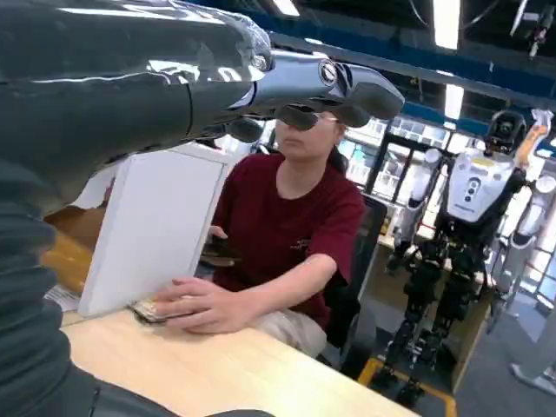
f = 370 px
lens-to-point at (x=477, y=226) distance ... 1.73 m.
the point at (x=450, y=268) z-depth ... 1.84 m.
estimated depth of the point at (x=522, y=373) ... 2.66 m.
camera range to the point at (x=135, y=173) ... 0.50 m.
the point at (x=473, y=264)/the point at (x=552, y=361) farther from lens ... The point at (x=552, y=361).
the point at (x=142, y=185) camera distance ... 0.52 m.
